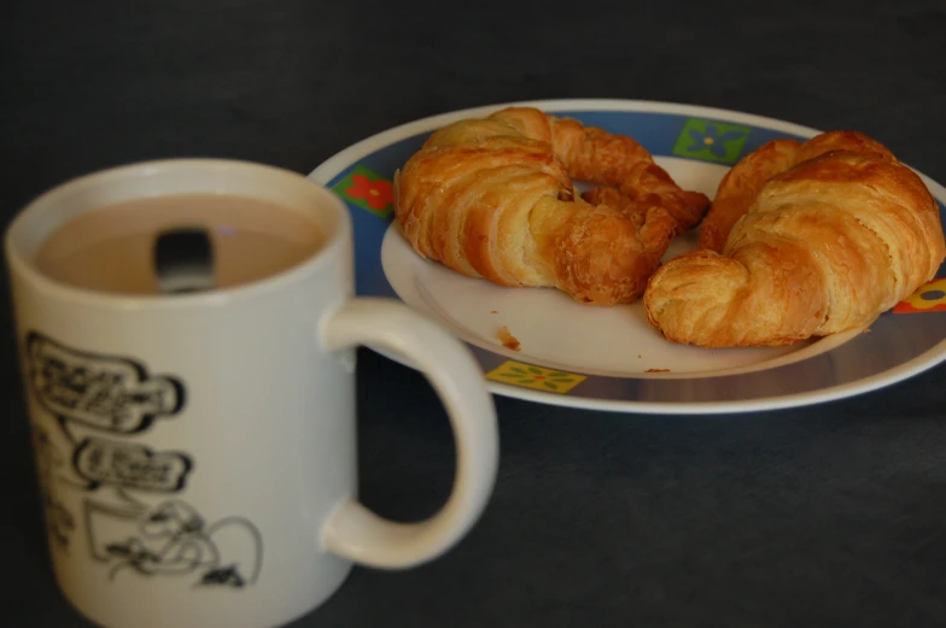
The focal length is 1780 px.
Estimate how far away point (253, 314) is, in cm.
39.8
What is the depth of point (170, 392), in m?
0.396
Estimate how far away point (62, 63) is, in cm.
83.5
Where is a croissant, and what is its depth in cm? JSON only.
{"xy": [539, 206], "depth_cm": 61.8}
